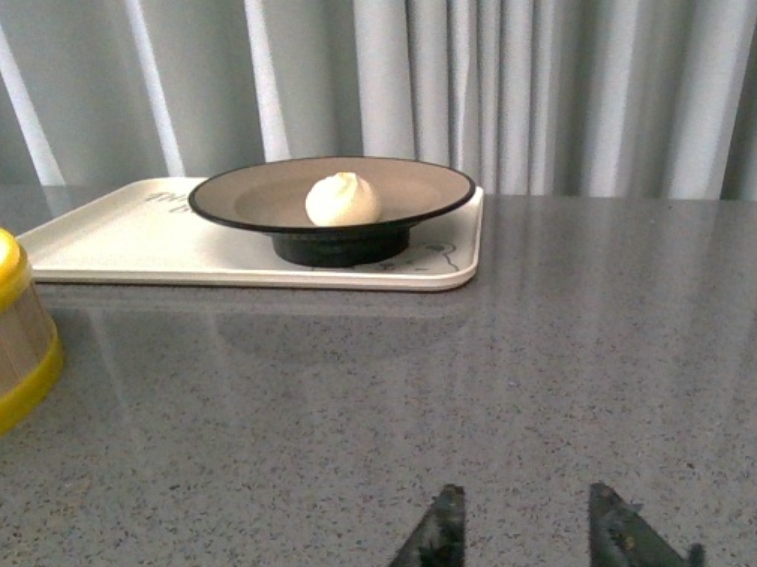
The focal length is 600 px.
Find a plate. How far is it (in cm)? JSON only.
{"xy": [260, 198], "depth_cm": 51.9}
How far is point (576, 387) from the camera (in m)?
0.326
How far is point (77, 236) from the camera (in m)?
0.534
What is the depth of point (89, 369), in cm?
34.0
